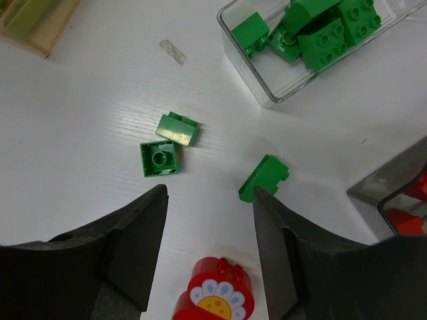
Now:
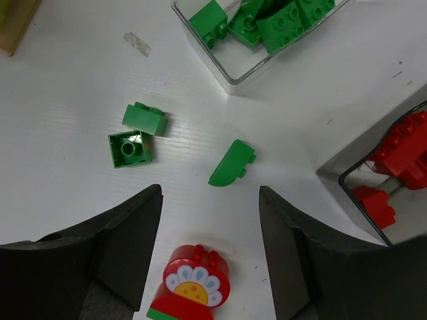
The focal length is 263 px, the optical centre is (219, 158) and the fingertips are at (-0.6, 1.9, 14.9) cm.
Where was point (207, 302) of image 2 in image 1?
[230, 317]
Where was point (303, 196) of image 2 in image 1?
[331, 215]
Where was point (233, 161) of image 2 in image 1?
[265, 177]
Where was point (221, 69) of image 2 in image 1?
[263, 84]
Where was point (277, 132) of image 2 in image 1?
[310, 149]
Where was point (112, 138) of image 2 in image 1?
[144, 147]
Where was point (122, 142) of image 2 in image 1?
[153, 151]
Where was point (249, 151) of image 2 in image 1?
[282, 167]
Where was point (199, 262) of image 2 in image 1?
[224, 276]
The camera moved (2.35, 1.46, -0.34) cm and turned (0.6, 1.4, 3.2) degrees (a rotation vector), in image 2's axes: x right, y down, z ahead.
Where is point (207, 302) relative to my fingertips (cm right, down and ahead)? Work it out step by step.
Match in image 1: (230, 317)
Lens distortion: small
With the camera's turn undone = (230, 317) rotated by (-0.6, -1.4, -3.2) degrees = (233, 320)
Shift in x = 233 - 207 = 26 px
Pixels from centre = 233 - 219 = 14 px
Depth = (focal length * move right - pixels from centre * move ahead) / shift = (263 * 2.35 - 14 * (-0.34)) / 26 = (618.05 - (-4.76)) / 26 = 622.81 / 26 = 24.0 cm
Right of the camera: about -1.1 cm
Down from the camera: about 13.3 cm
From the fingertips = (right, down, depth) - fingertips = (-1.1, 13.3, 24.0) - (-0.6, 1.9, 14.9) = (-0.5, 11.4, 9.1) cm
Between the fingers? no
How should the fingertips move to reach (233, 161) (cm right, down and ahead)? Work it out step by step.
Match in image 1: (265, 177)
Lens distortion: small
With the camera's turn undone = (265, 177) rotated by (-0.6, -1.4, -3.2) degrees = (260, 177)
Shift in x = 260 - 233 = 27 px
Pixels from centre = 260 - 219 = 41 px
Depth = (focal length * move right - pixels from centre * move ahead) / shift = (263 * 2.35 - 41 * (-0.34)) / 27 = (618.05 - (-13.94)) / 27 = 631.99 / 27 = 23.4 cm
Right of the camera = (x - centre x) * depth / focal length = (233 - 219) * 23.4 / 263 = 1.2 cm
Down from the camera = (y - centre y) * depth / focal length = (161 - 158) * 23.4 / 263 = 0.3 cm
From the fingertips = (right, down, depth) - fingertips = (1.2, 0.3, 23.4) - (-0.6, 1.9, 14.9) = (1.8, -1.6, 8.5) cm
Between the fingers? no
